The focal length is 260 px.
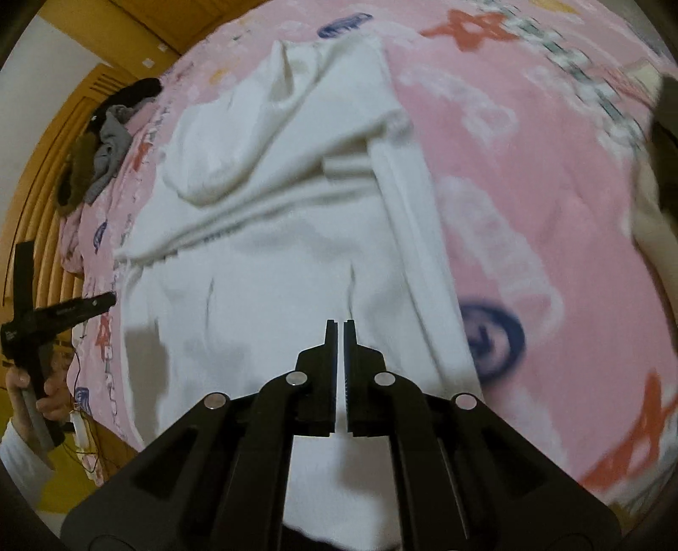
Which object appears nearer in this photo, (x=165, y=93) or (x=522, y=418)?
(x=522, y=418)

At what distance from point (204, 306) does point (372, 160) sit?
0.242 metres

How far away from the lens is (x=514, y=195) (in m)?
0.176

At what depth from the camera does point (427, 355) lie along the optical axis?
0.565 ft

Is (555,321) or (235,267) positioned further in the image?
(235,267)

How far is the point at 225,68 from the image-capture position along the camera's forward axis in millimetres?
524

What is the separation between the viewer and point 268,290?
24.4cm

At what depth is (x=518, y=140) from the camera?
0.592 feet

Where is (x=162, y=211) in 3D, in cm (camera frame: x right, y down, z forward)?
(-29.0, -8.6, 35.1)

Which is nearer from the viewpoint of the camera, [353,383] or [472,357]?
[353,383]

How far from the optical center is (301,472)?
7.39 inches

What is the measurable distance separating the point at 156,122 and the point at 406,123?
0.862 metres

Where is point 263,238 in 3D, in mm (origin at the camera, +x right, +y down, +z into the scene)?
(-78, -27, 260)

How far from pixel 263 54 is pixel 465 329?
2.143ft

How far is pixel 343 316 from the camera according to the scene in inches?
8.19

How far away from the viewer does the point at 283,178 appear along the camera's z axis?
0.237 m

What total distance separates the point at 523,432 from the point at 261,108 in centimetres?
42.8

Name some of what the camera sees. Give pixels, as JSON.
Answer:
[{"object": "yellow wooden wall", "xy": [42, 204]}]
